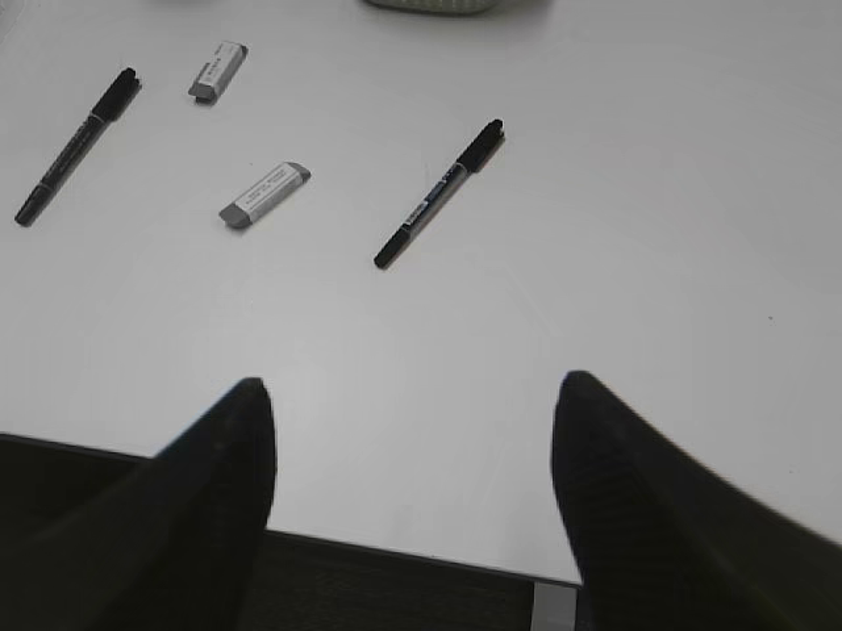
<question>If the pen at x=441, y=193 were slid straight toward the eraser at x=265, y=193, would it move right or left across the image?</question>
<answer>Left.</answer>
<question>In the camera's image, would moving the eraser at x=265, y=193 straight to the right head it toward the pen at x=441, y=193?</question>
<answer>Yes.</answer>
